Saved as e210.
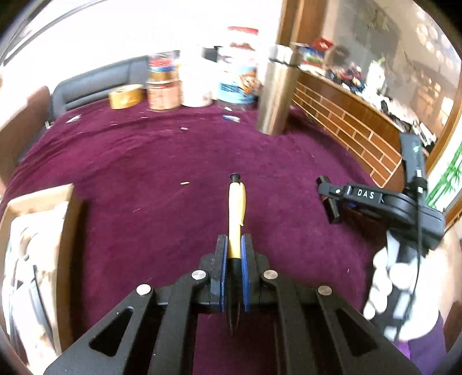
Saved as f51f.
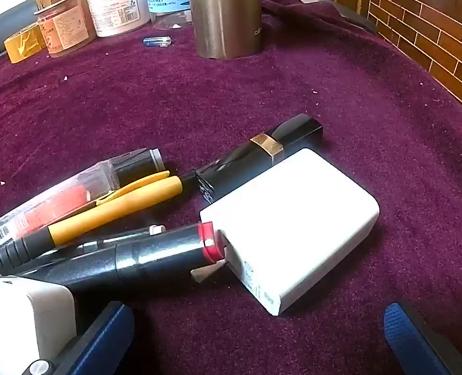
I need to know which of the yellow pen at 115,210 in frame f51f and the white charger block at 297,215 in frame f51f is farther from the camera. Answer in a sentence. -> Comparing the white charger block at 297,215 in frame f51f and the yellow pen at 115,210 in frame f51f, the more distant object is the yellow pen.
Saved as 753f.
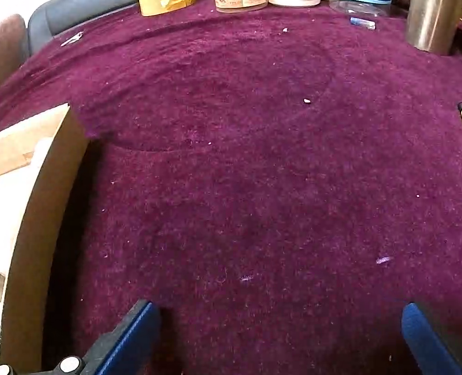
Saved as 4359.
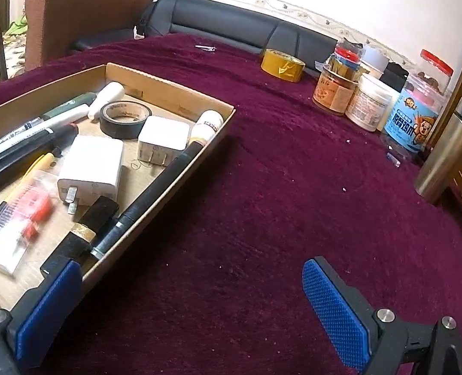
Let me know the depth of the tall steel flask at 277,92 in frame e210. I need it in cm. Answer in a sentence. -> Seen from the camera, the tall steel flask at 277,92 in frame e210 lies at a depth of 29.4 cm.
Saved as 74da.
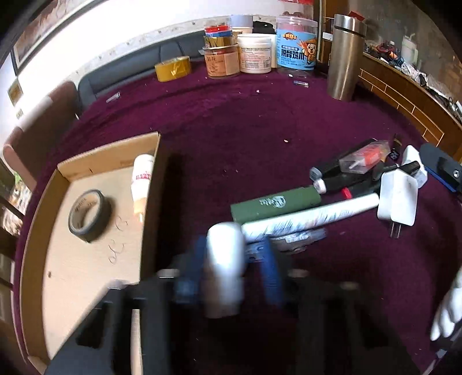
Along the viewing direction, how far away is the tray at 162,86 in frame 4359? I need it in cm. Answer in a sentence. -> From the look of it, the tray at 162,86 in frame 4359 is 30.8 cm from the camera.
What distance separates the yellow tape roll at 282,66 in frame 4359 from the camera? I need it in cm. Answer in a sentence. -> The depth of the yellow tape roll at 282,66 in frame 4359 is 57.9 cm.
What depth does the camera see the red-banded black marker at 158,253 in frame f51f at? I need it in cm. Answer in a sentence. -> The depth at the red-banded black marker at 158,253 in frame f51f is 9.3 cm.
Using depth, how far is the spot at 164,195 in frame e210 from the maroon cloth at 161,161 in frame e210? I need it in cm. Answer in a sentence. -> As the crow flies, the spot at 164,195 in frame e210 to the maroon cloth at 161,161 in frame e210 is 7.2 cm.
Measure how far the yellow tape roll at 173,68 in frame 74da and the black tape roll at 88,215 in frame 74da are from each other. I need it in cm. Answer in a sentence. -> Between the yellow tape roll at 173,68 in frame 74da and the black tape roll at 88,215 in frame 74da, the distance is 42.4 cm.
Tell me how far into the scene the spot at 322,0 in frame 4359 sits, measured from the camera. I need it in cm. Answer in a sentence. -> Measured from the camera, the spot at 322,0 in frame 4359 is 129.9 cm away.
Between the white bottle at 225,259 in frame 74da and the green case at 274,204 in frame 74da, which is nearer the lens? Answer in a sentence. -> In the comparison between the green case at 274,204 in frame 74da and the white bottle at 225,259 in frame 74da, the closer to the camera is the white bottle.
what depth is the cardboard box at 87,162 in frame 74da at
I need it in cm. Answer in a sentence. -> Looking through the camera, the cardboard box at 87,162 in frame 74da is about 17.7 cm away.
